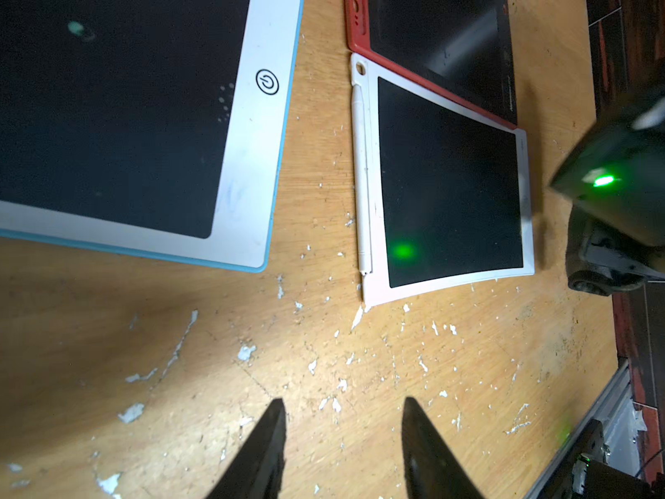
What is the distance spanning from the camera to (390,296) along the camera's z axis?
197 mm

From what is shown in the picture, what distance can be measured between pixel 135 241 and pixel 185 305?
0.110 feet

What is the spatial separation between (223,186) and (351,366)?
0.418 feet

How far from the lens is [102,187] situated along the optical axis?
4.57 inches

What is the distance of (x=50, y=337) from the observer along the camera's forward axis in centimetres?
10.7

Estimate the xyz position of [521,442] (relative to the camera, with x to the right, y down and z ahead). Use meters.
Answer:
(0.207, 0.198, 0.300)

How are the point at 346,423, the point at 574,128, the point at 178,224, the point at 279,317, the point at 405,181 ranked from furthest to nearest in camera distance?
the point at 574,128
the point at 405,181
the point at 346,423
the point at 279,317
the point at 178,224

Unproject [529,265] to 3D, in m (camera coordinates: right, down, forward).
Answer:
(0.229, 0.017, 0.320)

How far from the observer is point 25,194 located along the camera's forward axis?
10.4 centimetres

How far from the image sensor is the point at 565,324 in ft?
1.245

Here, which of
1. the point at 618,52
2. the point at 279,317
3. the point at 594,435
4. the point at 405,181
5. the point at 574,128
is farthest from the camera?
the point at 618,52

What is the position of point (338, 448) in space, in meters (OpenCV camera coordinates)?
(0.004, 0.116, 0.173)

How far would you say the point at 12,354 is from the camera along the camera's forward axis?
0.102 m

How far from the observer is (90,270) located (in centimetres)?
11.4

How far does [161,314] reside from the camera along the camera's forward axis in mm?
126

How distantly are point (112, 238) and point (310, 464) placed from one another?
15.2 cm

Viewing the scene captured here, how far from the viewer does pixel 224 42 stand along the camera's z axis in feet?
0.475

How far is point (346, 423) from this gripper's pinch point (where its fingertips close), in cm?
9.7

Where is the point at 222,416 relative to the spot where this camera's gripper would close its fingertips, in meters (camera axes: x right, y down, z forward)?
(-0.056, 0.026, 0.043)

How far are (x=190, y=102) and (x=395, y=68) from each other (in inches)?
5.93

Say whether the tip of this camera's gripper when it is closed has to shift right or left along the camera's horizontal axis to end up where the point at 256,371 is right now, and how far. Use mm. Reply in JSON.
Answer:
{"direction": "left", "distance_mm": 42}

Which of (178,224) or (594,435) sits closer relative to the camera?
(178,224)

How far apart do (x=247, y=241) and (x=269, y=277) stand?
0.89 inches

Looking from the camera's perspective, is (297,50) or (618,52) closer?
(297,50)

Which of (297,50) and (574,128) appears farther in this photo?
(574,128)

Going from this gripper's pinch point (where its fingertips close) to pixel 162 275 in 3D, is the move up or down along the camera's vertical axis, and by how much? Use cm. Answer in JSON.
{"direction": "up", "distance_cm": 4.0}
